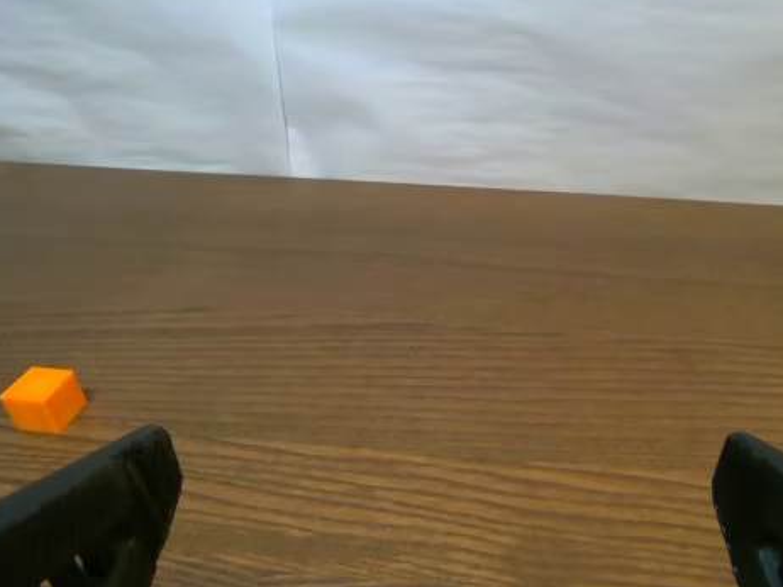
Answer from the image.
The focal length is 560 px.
Give the distance from the end effector fingertips to the orange cube. Tell me briefly.
Distance from the fingertips to the orange cube: 31.1 centimeters.
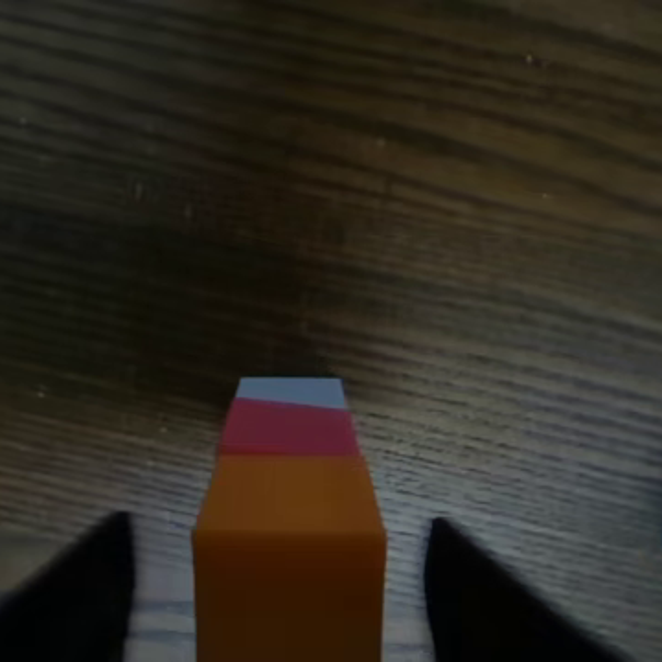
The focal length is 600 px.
Give the distance from the end effector fingertips to the orange cube at (289, 554). Reply in plain English.
Distance from the fingertips to the orange cube at (289, 554): 1.7 centimeters.
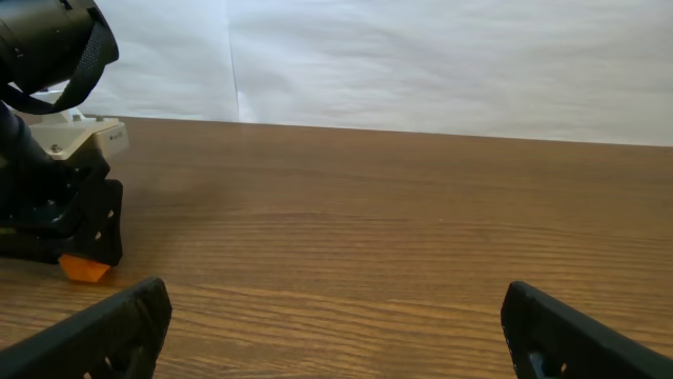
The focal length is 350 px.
Give the distance from the end effector fingertips to the white arm housing at (90, 134). Reply in plain English.
Distance from the fingertips to the white arm housing at (90, 134): 28.1 centimeters.
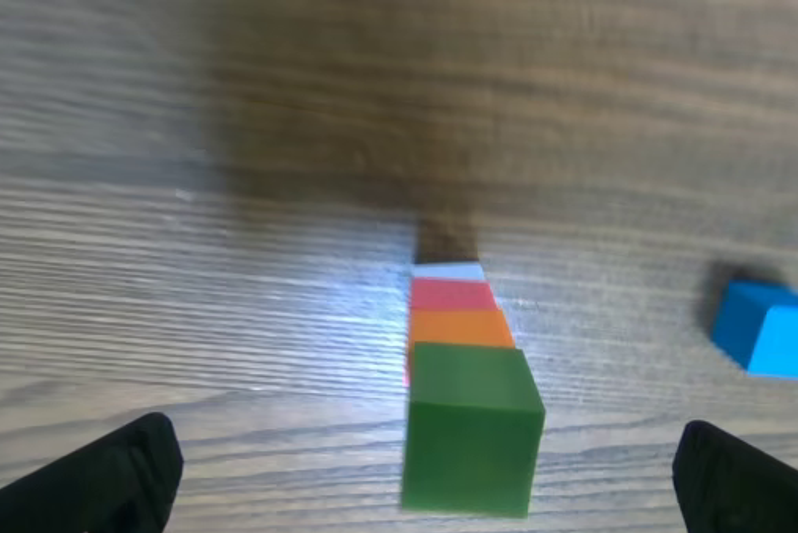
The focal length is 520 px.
Give the distance from the end effector fingertips to the green cube at (472, 428). Reply in plain English.
Distance from the fingertips to the green cube at (472, 428): 1.0 centimeters.
